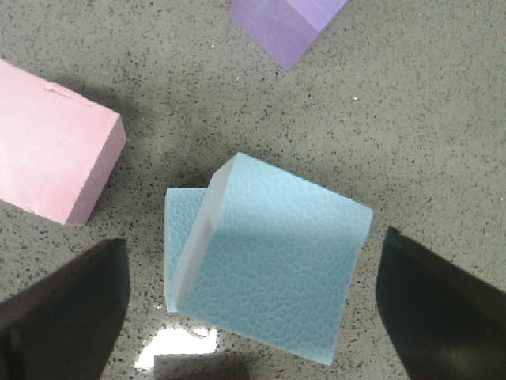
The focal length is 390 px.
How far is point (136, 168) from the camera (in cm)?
25.2
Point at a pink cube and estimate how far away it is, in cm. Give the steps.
Pixel: (62, 142)
Edges: (17, 205), (68, 89)
Span in pixels = sqrt((68 - 17)^2 + (205 - 89)^2) = 127 px
True span: about 6.0 cm
Depth = focal length * true span / span in pixels = 390 * 6.0 / 127 = 18.4 cm
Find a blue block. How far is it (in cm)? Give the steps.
Pixel: (264, 269)
Edges: (231, 330), (287, 173)
Span in pixels = sqrt((287 - 231)^2 + (330 - 173)^2) = 167 px
True span: about 5.9 cm
Depth = focal length * true span / span in pixels = 390 * 5.9 / 167 = 13.8 cm
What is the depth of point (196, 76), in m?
0.271
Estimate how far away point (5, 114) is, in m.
0.183
